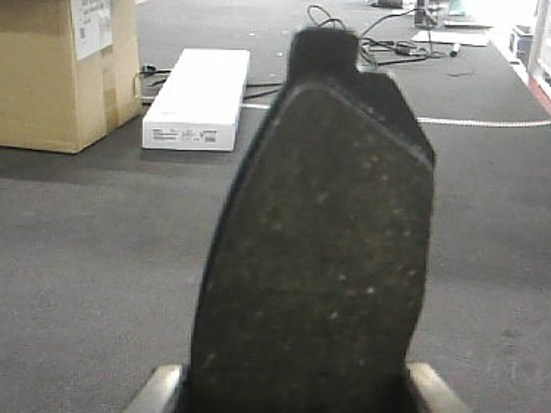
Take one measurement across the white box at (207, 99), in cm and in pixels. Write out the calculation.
Actual span ≈ 14.2 cm
Opposite edges: (157, 98), (242, 101)
Span in the image = √((242 - 157)² + (101 - 98)²) = 85 px
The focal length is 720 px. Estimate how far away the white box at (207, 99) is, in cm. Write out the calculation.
Distance = focal length × actual span / span in the image = 720 × 14.2 / 85 = 120.3 cm
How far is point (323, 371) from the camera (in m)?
0.12
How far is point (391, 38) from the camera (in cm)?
216.9
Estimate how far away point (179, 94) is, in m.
1.23
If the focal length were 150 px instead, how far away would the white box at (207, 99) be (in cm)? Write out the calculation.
Distance = focal length × actual span / span in the image = 150 × 14.2 / 85 = 25.1 cm
